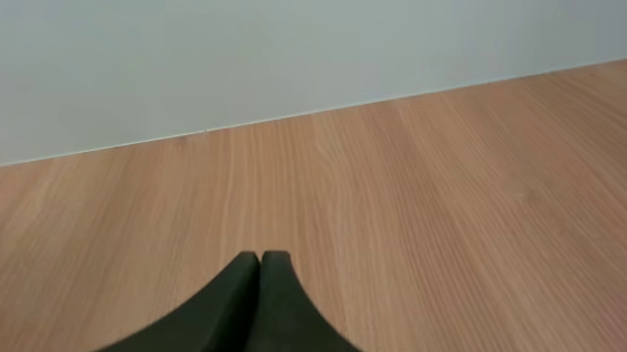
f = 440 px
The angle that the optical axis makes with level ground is 38 degrees.
